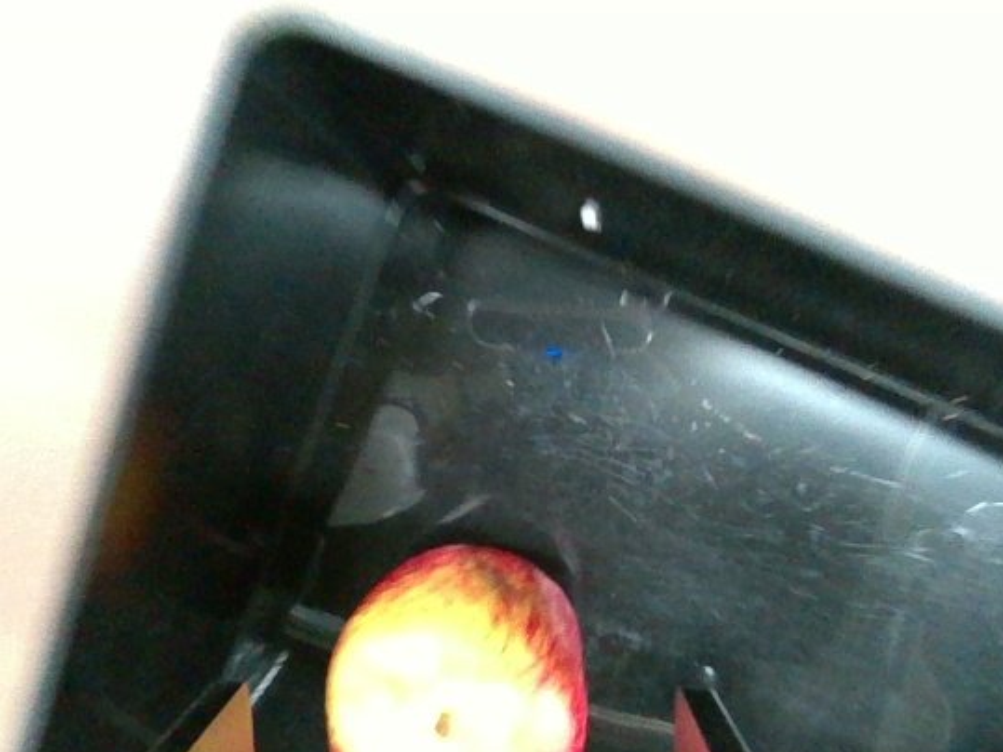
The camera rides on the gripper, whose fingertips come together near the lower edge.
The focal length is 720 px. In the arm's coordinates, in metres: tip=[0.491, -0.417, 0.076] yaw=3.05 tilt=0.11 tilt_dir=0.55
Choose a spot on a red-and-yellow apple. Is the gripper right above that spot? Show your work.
Red-and-yellow apple: pixel (458, 698)
Where the gripper would land: (469, 705)
Offset right in the image ≈ -0.002 m
Offset up in the image ≈ 0.001 m
Image right, in the arm's axes = (cos(yaw), sin(yaw)) = (cos(3.05), sin(3.05)) = (-0.996, 0.091)
Image up, in the arm's axes = (-sin(yaw), cos(yaw)) = (-0.091, -0.996)
Move = offset right × image right + offset up × image up = -0.002 × (-0.996, 0.091) + 0.001 × (-0.091, -0.996) = (0.002, -0.001) m
Target = tip + move = (0.491, -0.417) + (0.002, -0.001) = (0.493, -0.418) m
Distance to move = √(0.002² + (-0.001)²) = 0.002 m
Lined up (within 0.02 m)? 0.002 < 0.02, so yes
